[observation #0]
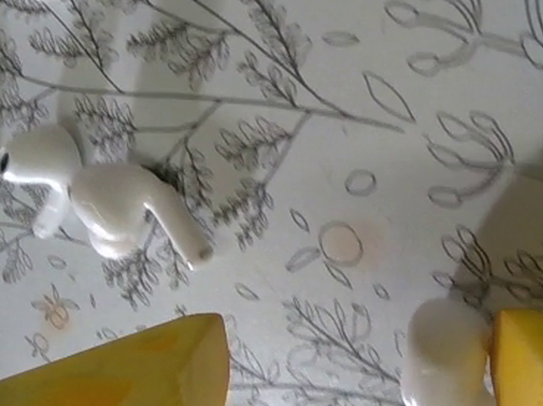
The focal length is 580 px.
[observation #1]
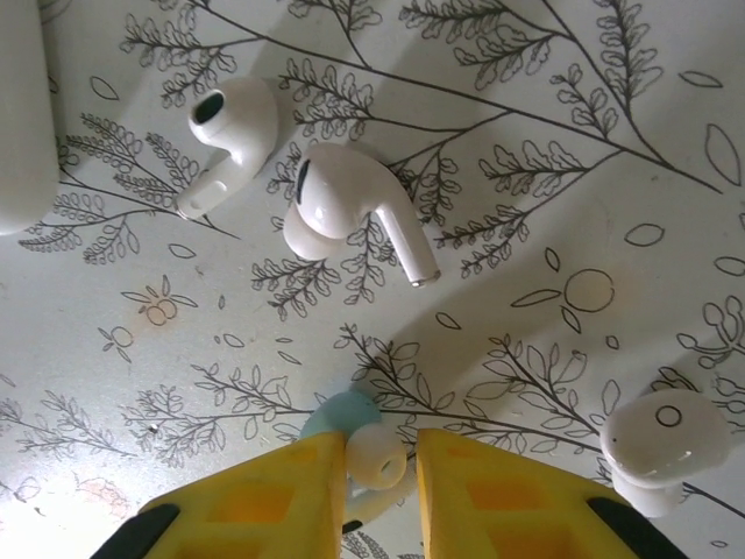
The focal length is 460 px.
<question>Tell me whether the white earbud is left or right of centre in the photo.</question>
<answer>Left.</answer>
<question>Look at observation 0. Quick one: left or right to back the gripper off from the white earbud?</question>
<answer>Left.</answer>
